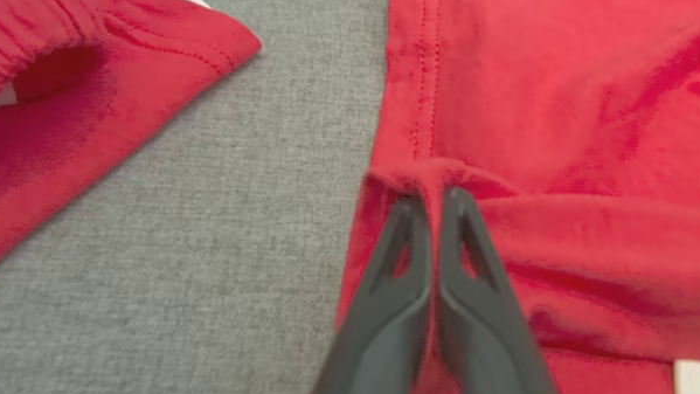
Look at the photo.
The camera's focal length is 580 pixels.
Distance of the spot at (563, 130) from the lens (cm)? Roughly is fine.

17 centimeters

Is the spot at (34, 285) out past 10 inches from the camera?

Nope

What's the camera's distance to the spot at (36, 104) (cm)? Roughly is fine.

15 centimeters

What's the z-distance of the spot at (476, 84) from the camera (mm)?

172 millimeters

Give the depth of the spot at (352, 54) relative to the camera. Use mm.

190 millimeters

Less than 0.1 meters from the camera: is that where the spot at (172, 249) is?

Nope

